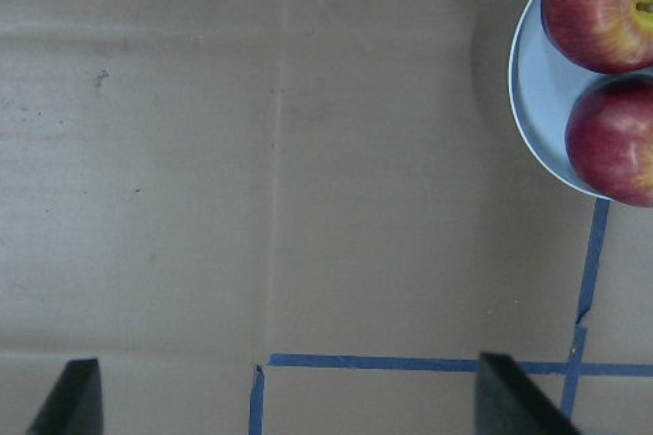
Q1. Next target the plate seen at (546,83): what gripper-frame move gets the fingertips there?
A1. Right: 19.2 centimeters / up: 7.3 centimeters / forward: 25.9 centimeters

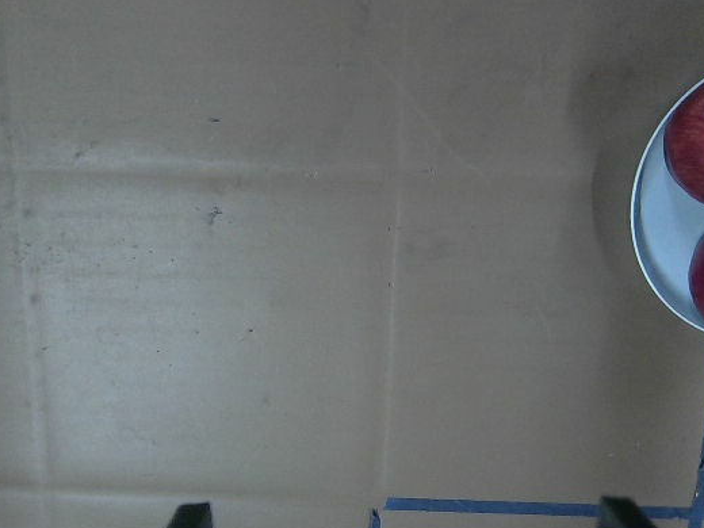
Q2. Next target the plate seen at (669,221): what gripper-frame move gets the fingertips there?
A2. Right: 19.2 centimeters / up: 7.3 centimeters / forward: 25.9 centimeters

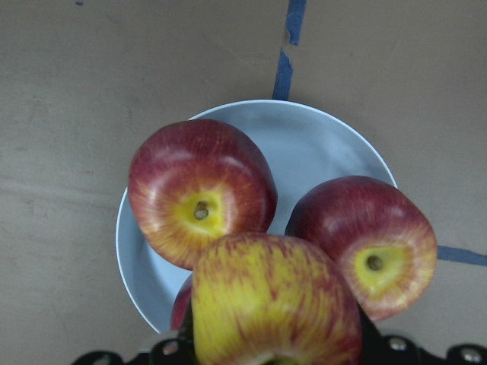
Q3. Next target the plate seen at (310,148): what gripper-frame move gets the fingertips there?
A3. Right: 2.9 centimeters / up: 7.2 centimeters / forward: 7.4 centimeters

